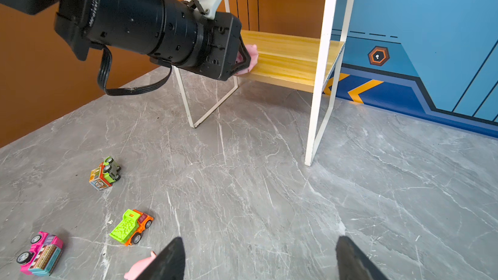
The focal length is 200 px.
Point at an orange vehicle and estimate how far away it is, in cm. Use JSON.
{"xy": [137, 221], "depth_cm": 30.2}
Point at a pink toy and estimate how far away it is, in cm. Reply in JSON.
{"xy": [252, 48], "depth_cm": 32.0}
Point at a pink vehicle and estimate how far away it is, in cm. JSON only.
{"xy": [38, 261], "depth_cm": 26.9}
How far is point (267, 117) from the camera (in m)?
0.517
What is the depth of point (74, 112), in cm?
56.6
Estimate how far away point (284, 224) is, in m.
0.317
